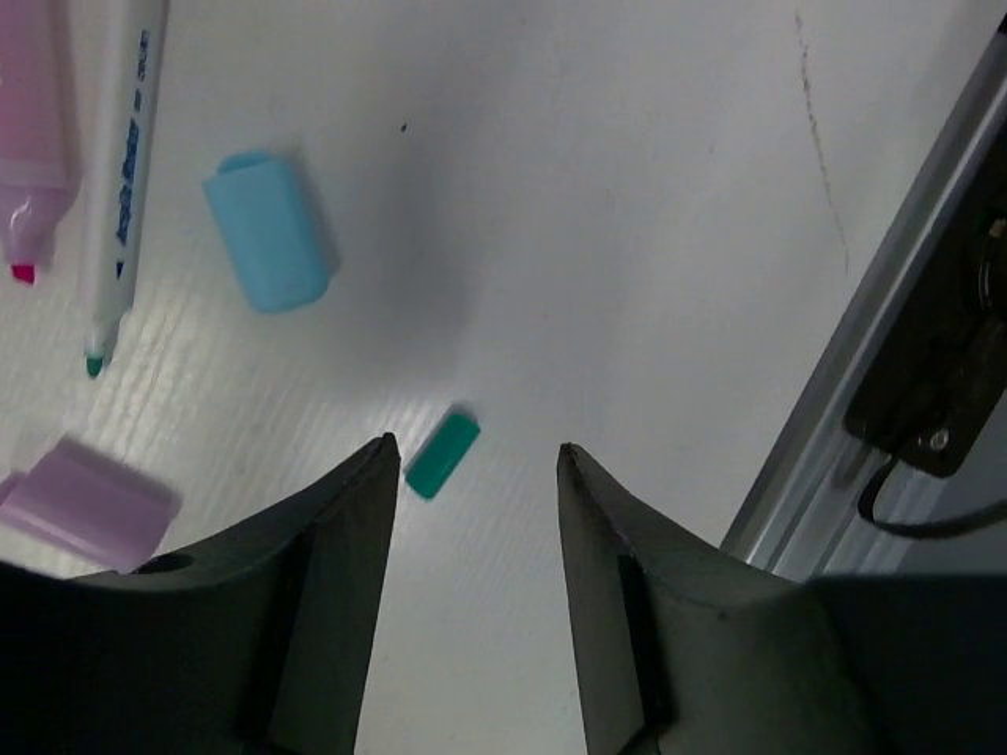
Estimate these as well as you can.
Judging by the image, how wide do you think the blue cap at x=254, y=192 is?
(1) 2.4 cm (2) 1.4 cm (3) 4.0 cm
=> (1)
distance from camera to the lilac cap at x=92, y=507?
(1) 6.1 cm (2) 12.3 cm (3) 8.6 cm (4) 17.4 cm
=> (4)
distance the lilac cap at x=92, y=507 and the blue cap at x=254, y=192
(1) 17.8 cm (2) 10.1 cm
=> (2)
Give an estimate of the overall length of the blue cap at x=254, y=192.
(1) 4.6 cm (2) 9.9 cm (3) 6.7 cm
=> (1)
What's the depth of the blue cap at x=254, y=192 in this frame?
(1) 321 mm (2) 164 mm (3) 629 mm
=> (2)
